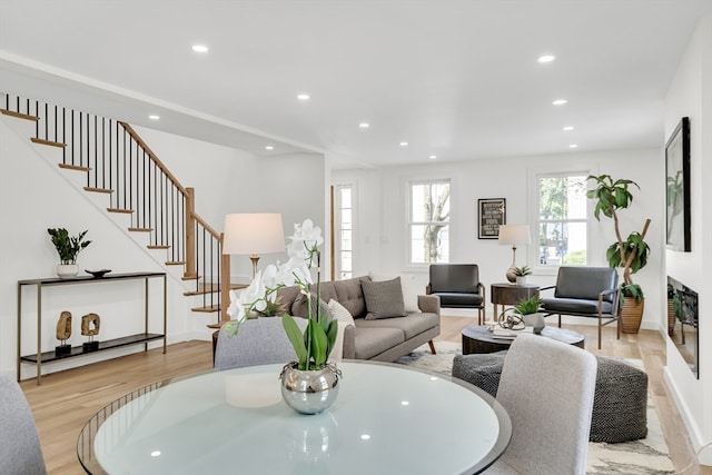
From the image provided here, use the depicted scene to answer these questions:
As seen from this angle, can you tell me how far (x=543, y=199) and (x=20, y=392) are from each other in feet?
24.2

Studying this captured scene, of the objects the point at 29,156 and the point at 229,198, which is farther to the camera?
the point at 229,198

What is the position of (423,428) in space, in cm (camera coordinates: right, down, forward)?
(18, 52, 139)

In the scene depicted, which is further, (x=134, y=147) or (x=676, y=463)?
(x=134, y=147)

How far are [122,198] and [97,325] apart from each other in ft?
8.16

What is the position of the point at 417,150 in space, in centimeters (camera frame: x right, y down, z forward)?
(87, -122, 717)

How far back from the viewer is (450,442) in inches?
51.3

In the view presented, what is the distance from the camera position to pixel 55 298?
15.9ft

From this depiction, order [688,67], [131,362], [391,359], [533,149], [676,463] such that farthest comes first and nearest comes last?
[533,149] → [131,362] → [391,359] → [688,67] → [676,463]

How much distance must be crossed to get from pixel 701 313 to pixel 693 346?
11.8 inches

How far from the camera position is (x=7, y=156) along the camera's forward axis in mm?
4539

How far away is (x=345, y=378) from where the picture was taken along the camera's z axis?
1.89 m

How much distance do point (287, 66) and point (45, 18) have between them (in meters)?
1.49

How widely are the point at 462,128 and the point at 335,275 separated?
411cm

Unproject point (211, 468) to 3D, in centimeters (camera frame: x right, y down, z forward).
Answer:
(-32, 52, 115)

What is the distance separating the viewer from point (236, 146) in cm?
665

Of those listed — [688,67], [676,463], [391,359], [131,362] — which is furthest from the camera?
[131,362]

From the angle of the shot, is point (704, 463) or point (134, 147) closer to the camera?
point (704, 463)

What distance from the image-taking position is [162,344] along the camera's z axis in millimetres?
5852

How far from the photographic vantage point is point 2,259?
4457 millimetres

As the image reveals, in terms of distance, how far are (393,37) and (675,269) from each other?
2645mm

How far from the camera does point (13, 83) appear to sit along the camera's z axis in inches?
156

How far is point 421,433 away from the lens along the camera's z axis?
1353 millimetres
